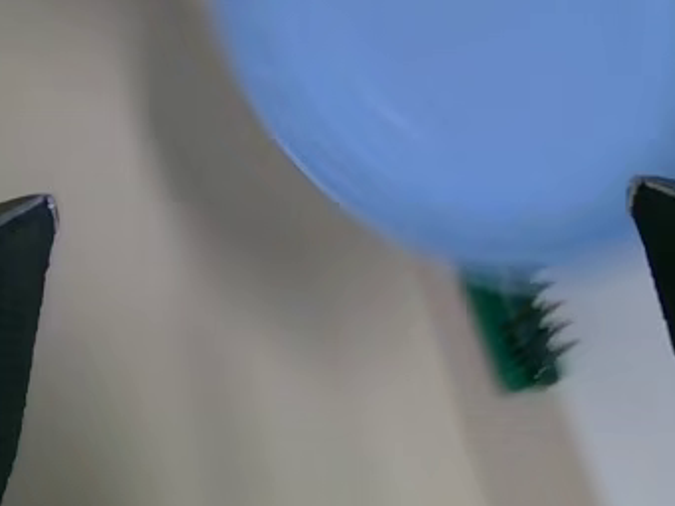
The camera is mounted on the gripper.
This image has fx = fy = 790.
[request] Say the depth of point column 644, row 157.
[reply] ~259 millimeters
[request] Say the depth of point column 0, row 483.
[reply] ~81 millimeters
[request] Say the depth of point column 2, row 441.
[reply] ~81 millimeters
